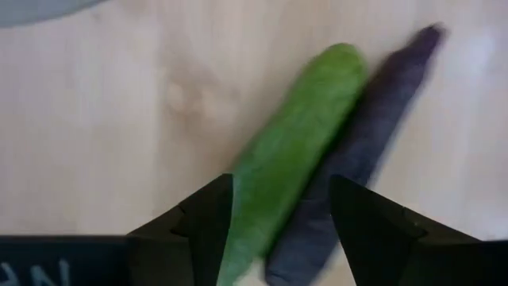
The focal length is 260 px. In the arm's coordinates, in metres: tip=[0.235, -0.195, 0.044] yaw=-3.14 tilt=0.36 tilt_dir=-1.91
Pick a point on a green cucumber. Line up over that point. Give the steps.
Green cucumber: at (279, 158)
Spot straight below the gripper: (269, 181)
Gap right in the image ~ 0.006 m
Gap up in the image ~ 0.012 m
Image right, in the arm's axes = (cos(yaw), sin(yaw)) = (cos(-3.14), sin(-3.14)) = (-1.000, -0.002)
Image up, in the arm's axes = (-sin(yaw), cos(yaw)) = (0.002, -1.000)
Move = gap right * image right + gap up * image up = 0.006 * (-1.000, -0.002) + 0.012 * (0.002, -1.000) = (-0.006, -0.012) m
Goal = tip + move = (0.235, -0.195) + (-0.006, -0.012) = (0.229, -0.207) m
Distance to move = sqrt((-0.006)**2 + (-0.012)**2) = 0.013 m
Lined up already (within 0.02 m)? 0.013 < 0.02, so yes
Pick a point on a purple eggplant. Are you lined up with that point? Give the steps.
Purple eggplant: at (305, 243)
Spot straight below the gripper: (269, 181)
Gap right in the image ~ 0.022 m
Gap up in the image ~ -0.036 m
Image right, in the arm's axes = (cos(yaw), sin(yaw)) = (cos(-3.14), sin(-3.14)) = (-1.000, -0.002)
Image up, in the arm's axes = (-sin(yaw), cos(yaw)) = (0.002, -1.000)
Move = gap right * image right + gap up * image up = 0.022 * (-1.000, -0.002) + (-0.036) * (0.002, -1.000) = (-0.022, 0.036) m
Goal = tip + move = (0.235, -0.195) + (-0.022, 0.036) = (0.213, -0.159) m
Distance to move = sqrt((-0.022)**2 + 0.036**2) = 0.042 m
Lined up (within 0.02 m)? 0.042 >= 0.02, so no
